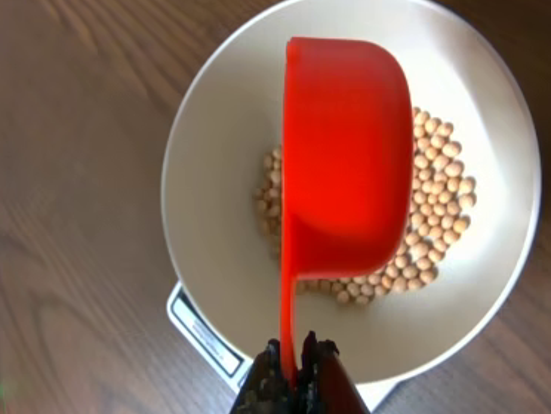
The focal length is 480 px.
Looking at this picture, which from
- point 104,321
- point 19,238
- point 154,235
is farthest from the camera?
point 19,238

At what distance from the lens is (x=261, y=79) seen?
0.806 ft

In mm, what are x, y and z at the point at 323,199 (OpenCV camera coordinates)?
(9, -1, 88)

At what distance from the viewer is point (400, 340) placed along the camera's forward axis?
0.207m

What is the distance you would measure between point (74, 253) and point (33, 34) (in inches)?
8.12

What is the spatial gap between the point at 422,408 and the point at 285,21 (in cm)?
22.5

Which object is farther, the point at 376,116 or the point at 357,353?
the point at 357,353

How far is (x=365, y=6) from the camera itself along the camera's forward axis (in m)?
0.205

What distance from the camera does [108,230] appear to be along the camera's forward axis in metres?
0.394

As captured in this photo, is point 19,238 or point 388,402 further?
point 19,238

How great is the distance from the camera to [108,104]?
1.300 ft

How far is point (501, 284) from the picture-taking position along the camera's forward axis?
0.171 metres

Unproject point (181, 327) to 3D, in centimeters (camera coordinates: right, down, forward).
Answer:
(-6.6, 8.5, 33.8)

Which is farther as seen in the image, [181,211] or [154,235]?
[154,235]

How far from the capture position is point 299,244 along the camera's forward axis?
0.089 m

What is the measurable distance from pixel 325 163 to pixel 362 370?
0.136 metres

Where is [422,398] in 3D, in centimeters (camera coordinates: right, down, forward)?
(8.6, 11.1, 27.6)

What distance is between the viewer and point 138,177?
379mm

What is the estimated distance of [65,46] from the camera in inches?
16.63

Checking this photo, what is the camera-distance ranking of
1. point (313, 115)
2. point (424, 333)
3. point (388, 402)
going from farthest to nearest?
point (388, 402), point (424, 333), point (313, 115)

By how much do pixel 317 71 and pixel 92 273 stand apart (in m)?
0.354

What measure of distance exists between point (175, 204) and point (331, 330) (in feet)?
0.327

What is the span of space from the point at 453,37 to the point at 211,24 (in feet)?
0.699
